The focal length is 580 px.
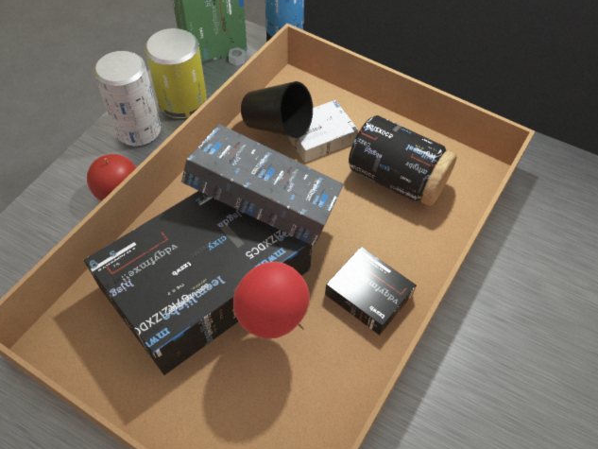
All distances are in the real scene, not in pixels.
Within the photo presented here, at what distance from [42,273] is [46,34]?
170.8 centimetres

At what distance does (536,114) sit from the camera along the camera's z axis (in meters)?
1.21

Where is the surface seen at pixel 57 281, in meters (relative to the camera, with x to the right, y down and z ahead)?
(-0.285, 0.067, 0.688)

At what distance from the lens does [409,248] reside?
757 millimetres

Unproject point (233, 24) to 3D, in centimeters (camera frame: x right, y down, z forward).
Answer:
(-10.1, -31.3, 91.7)

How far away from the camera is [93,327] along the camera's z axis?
0.69 m

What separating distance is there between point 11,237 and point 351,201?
1.472ft

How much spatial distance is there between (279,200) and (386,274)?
0.16 m

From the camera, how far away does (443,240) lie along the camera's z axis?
0.77m

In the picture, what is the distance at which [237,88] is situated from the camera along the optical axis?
0.85 m

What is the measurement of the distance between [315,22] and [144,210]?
2.428ft

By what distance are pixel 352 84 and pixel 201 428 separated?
55.1cm

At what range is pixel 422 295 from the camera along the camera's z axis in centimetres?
71.8

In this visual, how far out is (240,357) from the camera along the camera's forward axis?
66.9 cm

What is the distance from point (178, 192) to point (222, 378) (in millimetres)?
274

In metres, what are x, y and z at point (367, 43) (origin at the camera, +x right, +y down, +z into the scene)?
(0.154, -0.402, 1.292)

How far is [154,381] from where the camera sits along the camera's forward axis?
652mm

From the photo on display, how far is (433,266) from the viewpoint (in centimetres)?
74.2
